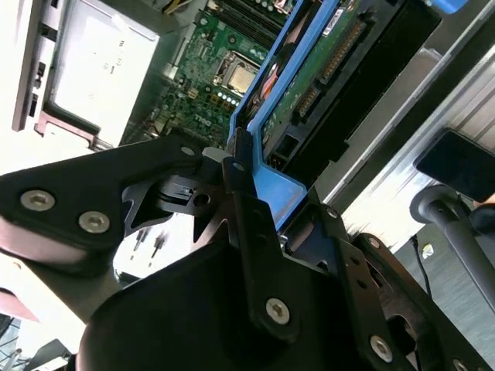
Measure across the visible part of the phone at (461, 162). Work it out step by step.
Real size ≈ 8.1 cm
Edge pixels: (449, 186), (473, 142)
Size in the image = sqrt((473 - 449)^2 + (186 - 142)^2) = 50 px
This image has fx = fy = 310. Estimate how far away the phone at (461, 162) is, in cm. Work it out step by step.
Depth = focal length * real size / size in the image = 310 * 8.1 / 50 = 50.2 cm
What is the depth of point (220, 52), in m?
0.415
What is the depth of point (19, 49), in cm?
27.2
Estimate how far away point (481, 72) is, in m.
0.434
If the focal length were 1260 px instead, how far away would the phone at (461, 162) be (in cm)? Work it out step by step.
Depth = focal length * real size / size in the image = 1260 * 8.1 / 50 = 204.1 cm
